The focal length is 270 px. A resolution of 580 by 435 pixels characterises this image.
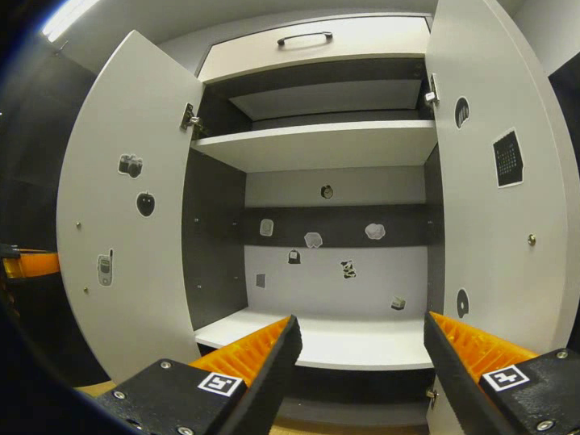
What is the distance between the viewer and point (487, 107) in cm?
15.1

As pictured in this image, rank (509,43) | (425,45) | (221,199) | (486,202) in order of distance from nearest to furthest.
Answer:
(509,43) < (486,202) < (425,45) < (221,199)

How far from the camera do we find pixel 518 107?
105mm

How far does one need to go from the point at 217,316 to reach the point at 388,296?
456 millimetres

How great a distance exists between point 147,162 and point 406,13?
24.77 inches

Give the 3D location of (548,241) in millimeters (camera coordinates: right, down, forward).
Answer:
(138, 20, 88)

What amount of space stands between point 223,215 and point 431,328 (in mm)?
603

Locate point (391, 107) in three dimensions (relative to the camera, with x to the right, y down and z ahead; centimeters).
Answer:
(25.9, -33.5, 59.5)

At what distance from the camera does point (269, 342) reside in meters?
0.13

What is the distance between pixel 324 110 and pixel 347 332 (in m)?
0.66

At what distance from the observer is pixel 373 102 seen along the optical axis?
0.58 metres

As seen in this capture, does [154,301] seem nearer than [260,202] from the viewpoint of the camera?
Yes

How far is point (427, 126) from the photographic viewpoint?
1.141 feet

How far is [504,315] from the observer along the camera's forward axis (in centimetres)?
13.2

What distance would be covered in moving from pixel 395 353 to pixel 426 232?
37.5cm

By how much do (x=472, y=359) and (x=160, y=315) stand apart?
1.542 ft

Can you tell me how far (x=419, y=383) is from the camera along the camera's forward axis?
35.1 cm

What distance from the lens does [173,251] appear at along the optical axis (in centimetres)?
46.0

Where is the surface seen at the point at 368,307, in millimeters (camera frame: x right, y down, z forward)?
(203, 287, 658)

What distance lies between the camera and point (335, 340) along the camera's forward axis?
497mm

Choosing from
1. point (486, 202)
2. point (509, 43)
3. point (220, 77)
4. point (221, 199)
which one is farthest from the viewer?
point (221, 199)

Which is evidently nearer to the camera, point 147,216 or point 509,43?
point 509,43
